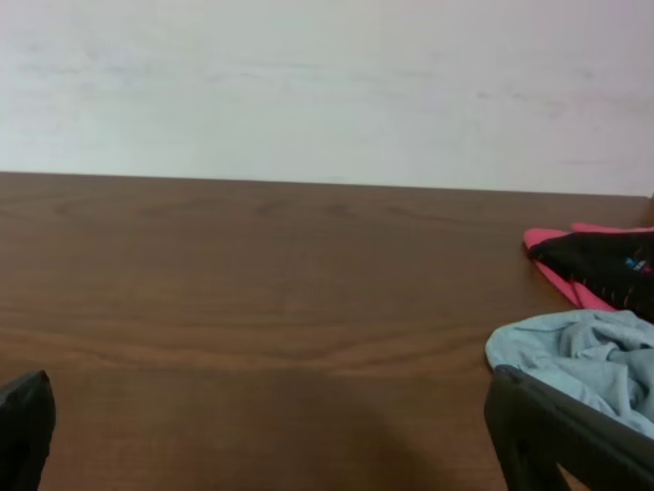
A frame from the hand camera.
Prompt: Between saying the red garment at <583, 295> is on the photo's right and saying it is on the photo's left, which is accurate, the second or the first?
Response: The first

Prompt: Suppose the red garment at <583, 295> and a cup placed at the exact middle of the image trade positions. Which way does the cup travel, right or left?
Response: Right

